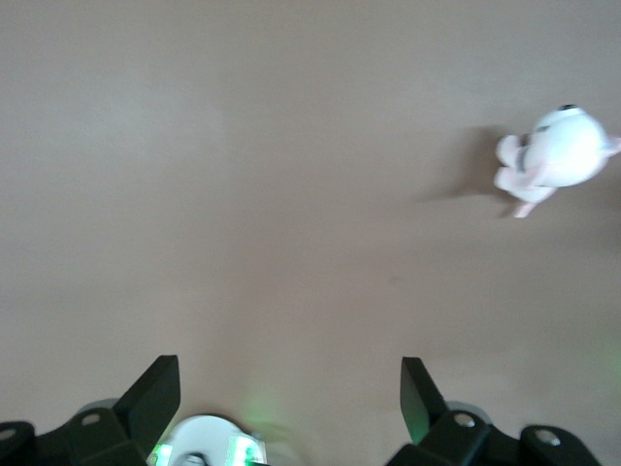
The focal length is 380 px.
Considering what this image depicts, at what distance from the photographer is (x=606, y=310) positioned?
755mm

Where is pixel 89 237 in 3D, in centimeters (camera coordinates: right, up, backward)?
(-39.2, 0.0, -65.4)

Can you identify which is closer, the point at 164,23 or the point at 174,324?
the point at 164,23

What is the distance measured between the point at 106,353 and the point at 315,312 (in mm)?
404

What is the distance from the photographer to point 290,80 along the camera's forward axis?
0.617m

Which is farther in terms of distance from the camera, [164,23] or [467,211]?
[467,211]

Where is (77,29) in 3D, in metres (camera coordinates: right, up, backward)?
(-0.368, 0.323, -0.580)

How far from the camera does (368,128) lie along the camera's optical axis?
643 mm

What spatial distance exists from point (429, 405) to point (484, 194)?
645 mm

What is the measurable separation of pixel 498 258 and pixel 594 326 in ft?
0.877

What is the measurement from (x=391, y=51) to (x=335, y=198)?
0.849 ft

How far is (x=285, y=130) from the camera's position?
0.635 m

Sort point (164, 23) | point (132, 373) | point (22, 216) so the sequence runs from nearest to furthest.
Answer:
point (164, 23) → point (22, 216) → point (132, 373)

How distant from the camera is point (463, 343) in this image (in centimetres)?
74.7

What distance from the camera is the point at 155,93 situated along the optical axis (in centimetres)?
60.8

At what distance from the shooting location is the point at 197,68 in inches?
23.78

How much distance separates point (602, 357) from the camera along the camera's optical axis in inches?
30.63

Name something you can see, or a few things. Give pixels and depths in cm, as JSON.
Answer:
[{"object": "small plush", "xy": [553, 155], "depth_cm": 52.0}]
